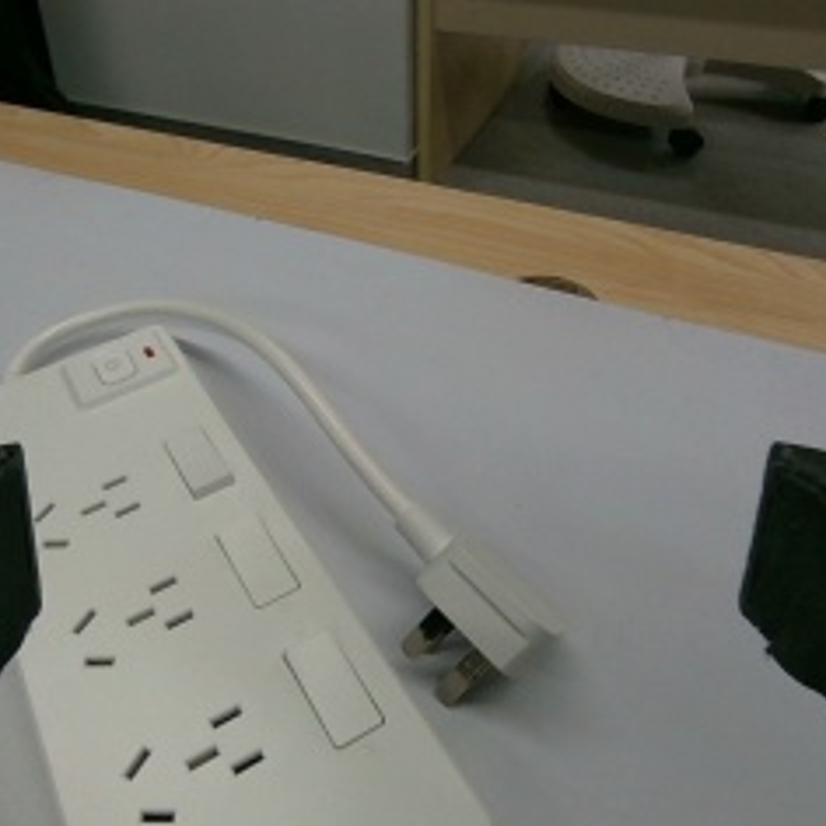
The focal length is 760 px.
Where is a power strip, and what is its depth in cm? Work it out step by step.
Position in the image: (232, 726)
Opposite edges: (44, 737), (313, 559)
Apparent size = √((313 − 44)² + (737 − 559)²) = 323 px
Real size ≈ 8.2 cm
Distance = focal length × real size / apparent size = 760 × 8.2 / 323 = 19.3 cm
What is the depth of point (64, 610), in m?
0.212
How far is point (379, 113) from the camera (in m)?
1.487
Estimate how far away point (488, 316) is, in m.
0.325
